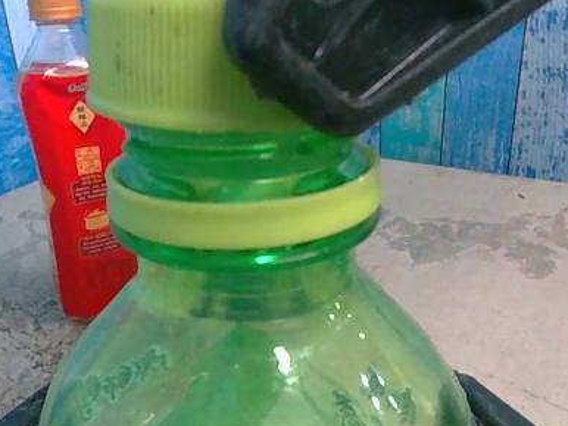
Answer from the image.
When you look at this photo, can you tell me which of the two, pixel [539, 127] or pixel [75, 21], is positioned farther away from the camera that took it?
pixel [539, 127]
please estimate depth for the orange cap at [52, 0]
I need it in centimeters. Round it.
33 centimetres
What's the as-the-crow-flies distance from pixel [299, 18] to the orange cap at [52, 0] in centimeters? Round it.
33 centimetres
Between pixel [299, 18] and pixel [498, 154], which is nearer the lens?
pixel [299, 18]
depth check: pixel [156, 232] beyond pixel [8, 369]? (yes/no)
no
please estimate depth for pixel [193, 9]
I need it in centimeters. Round it.
5 centimetres
